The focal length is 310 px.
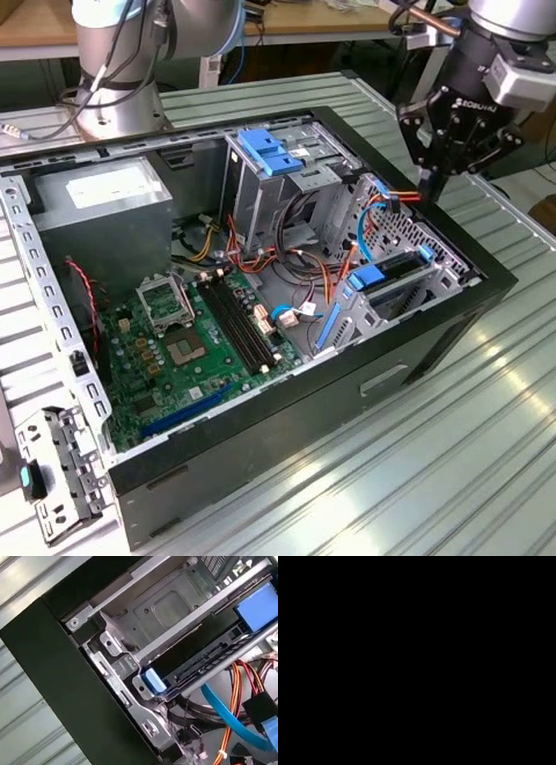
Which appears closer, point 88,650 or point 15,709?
point 88,650

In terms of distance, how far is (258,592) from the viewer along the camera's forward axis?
0.191m

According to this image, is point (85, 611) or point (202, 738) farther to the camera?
point (202, 738)

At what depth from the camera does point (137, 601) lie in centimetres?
35.2

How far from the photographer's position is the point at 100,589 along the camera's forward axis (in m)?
0.187

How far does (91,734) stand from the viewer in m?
0.188

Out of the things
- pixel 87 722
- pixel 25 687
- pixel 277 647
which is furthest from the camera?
pixel 25 687

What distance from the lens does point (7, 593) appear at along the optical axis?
1.229 ft

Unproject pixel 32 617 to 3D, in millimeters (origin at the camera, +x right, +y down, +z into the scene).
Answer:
(-65, -26, 189)

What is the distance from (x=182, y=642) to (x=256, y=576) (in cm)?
6.5

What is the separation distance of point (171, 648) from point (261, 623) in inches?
2.34

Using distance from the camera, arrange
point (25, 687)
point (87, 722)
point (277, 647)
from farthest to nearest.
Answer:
point (25, 687) → point (277, 647) → point (87, 722)

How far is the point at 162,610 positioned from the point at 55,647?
7.36 inches

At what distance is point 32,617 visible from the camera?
190mm

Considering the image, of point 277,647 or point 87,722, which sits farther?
point 277,647

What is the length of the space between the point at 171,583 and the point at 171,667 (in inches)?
6.89

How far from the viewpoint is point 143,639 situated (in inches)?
13.89

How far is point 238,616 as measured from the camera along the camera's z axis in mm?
196

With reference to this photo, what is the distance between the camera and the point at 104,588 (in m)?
0.188

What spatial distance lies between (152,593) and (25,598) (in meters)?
0.153

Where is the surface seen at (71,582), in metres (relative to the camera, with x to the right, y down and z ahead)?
(-0.040, -0.047, 0.187)

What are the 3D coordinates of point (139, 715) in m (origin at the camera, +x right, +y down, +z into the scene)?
(0.001, 0.034, 0.189)

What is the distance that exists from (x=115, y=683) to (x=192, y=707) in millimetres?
117
